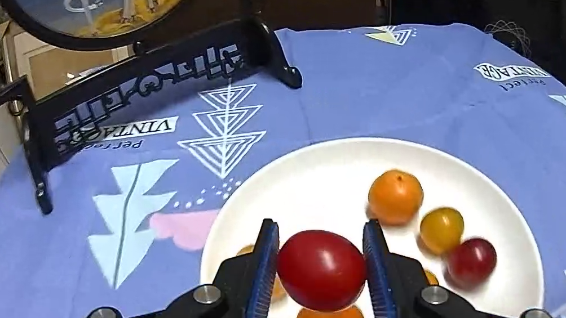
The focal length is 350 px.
The z-distance from the camera to the orange fruit located at column 394, row 195 is 27.0 cm.
The distance from the round white plate located at column 316, row 187 to the red cherry tomato located at column 319, row 265 is 21.2 cm.
Looking at the red cherry tomato located at column 319, row 265 and the round white plate, what sits nearer the lens is the red cherry tomato.
The orange fruit located at column 394, row 195 has a width of 4.5 cm.
